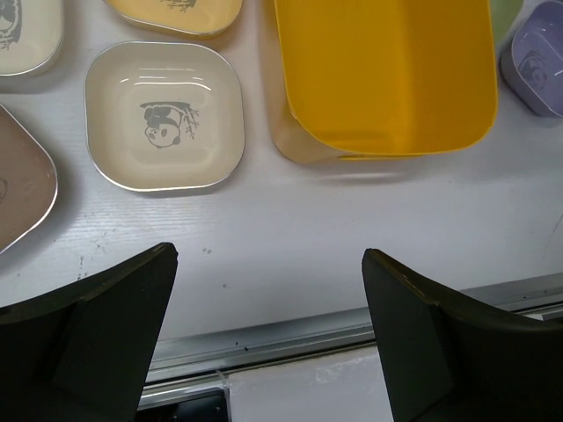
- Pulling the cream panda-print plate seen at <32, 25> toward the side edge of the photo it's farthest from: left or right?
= right
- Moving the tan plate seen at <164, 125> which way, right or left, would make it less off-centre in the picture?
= right
